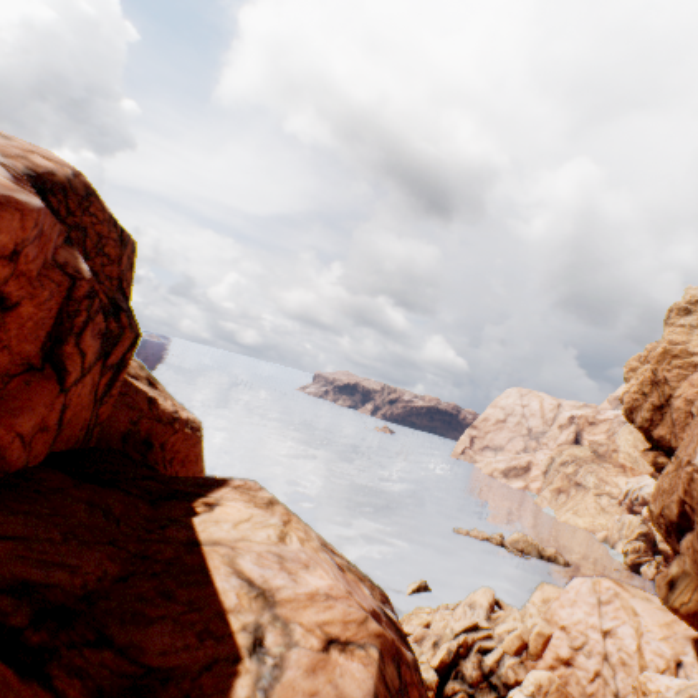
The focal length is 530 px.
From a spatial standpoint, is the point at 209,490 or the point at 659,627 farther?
the point at 659,627

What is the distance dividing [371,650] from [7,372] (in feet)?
31.0

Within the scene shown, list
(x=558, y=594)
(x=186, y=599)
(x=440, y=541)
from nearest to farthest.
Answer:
(x=186, y=599) < (x=558, y=594) < (x=440, y=541)

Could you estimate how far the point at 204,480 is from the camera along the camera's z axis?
15173mm

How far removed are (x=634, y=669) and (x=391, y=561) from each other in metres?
32.9

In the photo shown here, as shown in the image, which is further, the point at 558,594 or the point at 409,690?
the point at 558,594

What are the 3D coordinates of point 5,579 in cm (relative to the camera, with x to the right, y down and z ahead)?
(-495, 336, 829)

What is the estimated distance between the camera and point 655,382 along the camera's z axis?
59.0 m

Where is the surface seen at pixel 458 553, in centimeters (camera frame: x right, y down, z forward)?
(1474, 2678, 6891)

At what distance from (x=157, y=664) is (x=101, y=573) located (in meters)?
1.97

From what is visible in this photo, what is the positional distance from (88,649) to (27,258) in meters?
7.32

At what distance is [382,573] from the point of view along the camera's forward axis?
55.8 m

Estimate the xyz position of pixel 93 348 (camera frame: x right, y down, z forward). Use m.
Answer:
(-6.66, -0.03, 14.69)

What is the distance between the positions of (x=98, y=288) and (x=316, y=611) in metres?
10.7

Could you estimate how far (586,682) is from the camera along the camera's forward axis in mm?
31520

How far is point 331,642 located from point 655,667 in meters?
27.8

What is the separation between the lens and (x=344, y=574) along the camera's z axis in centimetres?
1322

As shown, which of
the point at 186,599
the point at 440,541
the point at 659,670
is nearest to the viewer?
the point at 186,599

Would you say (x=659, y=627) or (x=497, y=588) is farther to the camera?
(x=497, y=588)

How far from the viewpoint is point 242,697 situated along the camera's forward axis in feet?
28.1

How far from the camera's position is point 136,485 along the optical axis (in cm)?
1362

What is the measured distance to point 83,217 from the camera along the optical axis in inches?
638

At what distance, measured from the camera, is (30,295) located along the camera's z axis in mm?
11862
